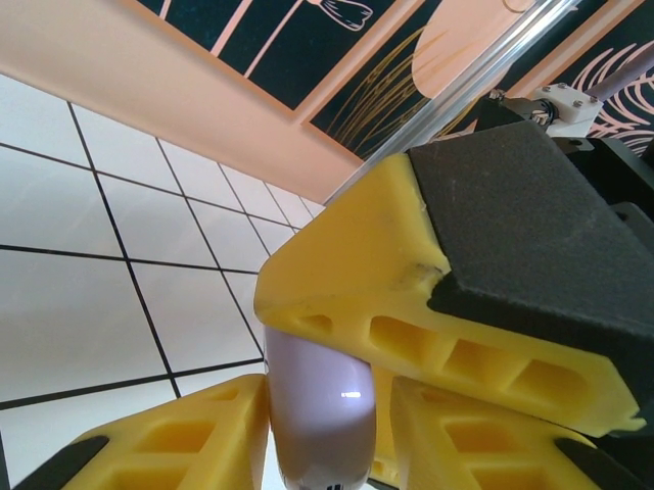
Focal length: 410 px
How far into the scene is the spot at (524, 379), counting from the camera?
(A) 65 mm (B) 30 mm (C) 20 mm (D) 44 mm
A

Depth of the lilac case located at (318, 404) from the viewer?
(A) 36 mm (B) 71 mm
B

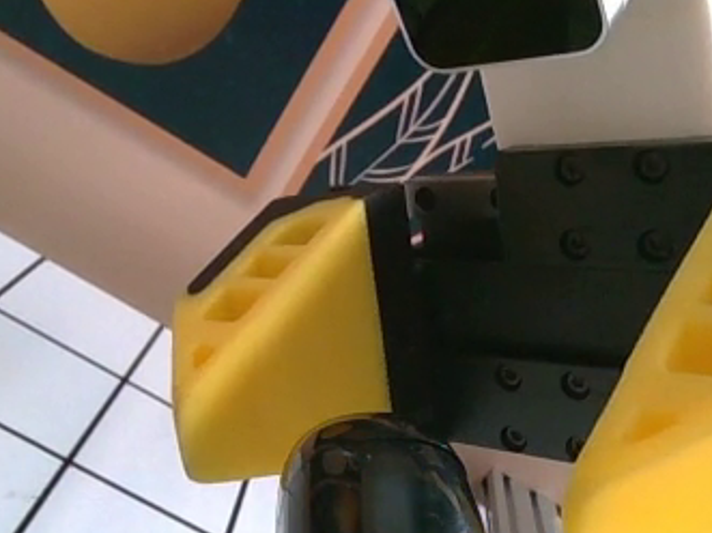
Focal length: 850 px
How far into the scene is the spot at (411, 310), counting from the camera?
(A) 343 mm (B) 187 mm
B

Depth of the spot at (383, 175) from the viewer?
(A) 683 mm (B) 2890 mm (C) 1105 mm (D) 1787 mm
A

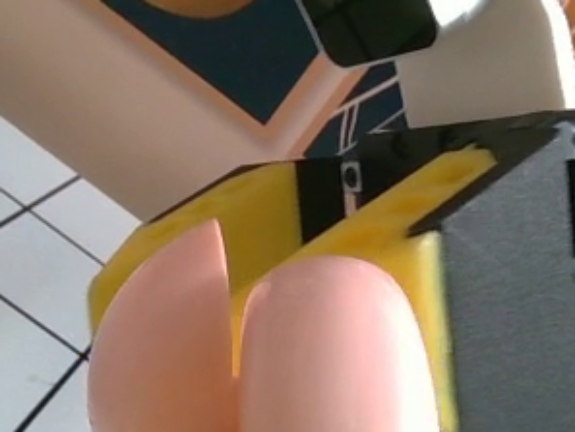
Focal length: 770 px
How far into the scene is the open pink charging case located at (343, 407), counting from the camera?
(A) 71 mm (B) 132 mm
A

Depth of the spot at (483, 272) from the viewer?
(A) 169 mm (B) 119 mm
B

